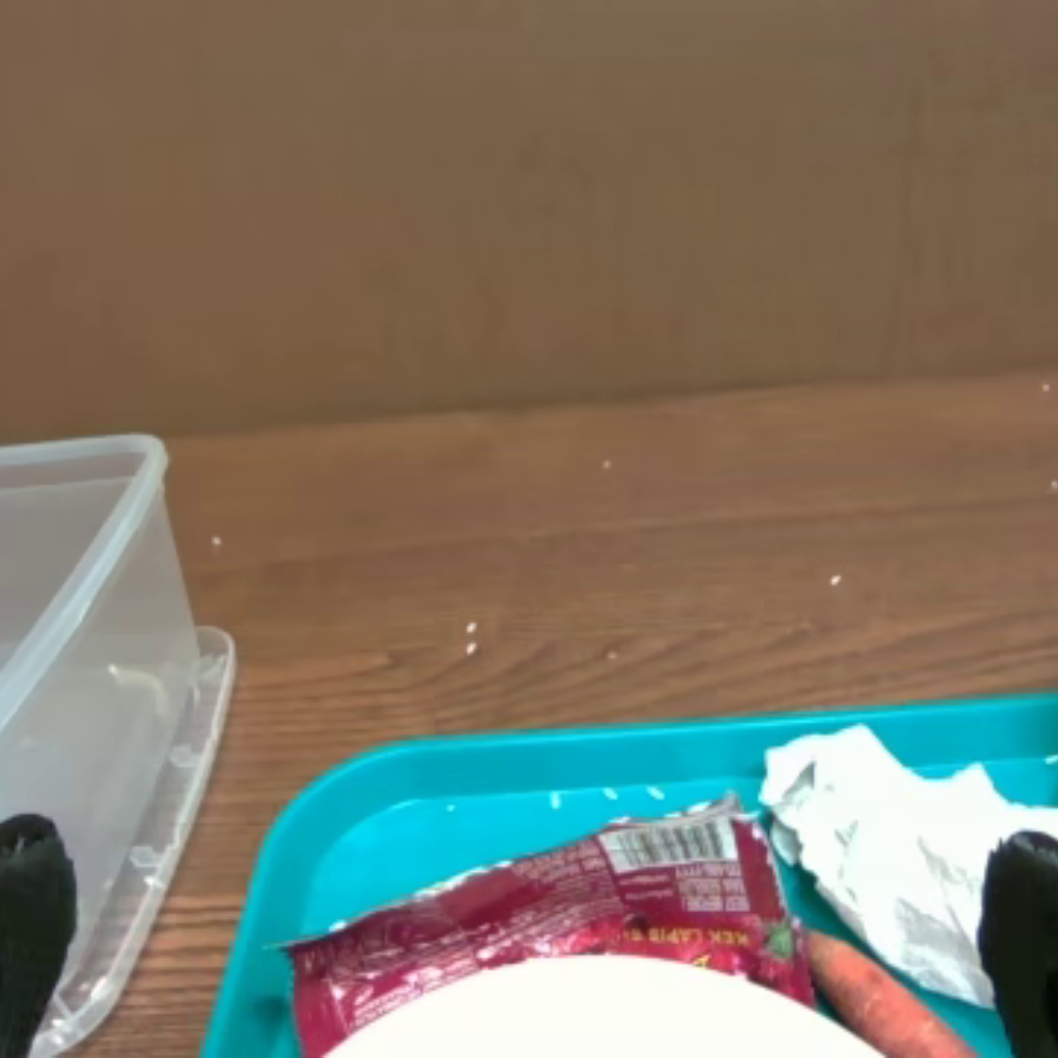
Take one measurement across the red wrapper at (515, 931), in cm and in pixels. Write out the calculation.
Physical size: about 13.0 cm
Endpoints: (289, 956), (783, 902)
Apparent size = sqrt((783 - 289)^2 + (956 - 902)^2) = 497 px
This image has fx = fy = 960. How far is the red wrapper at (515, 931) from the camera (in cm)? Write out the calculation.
Depth = focal length * physical size / apparent size = 960 * 13.0 / 497 = 25.1 cm
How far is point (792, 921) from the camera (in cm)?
24.8
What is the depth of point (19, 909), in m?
0.086
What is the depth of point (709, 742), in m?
0.323
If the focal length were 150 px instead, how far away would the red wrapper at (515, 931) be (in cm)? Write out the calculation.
Depth = focal length * physical size / apparent size = 150 * 13.0 / 497 = 3.9 cm
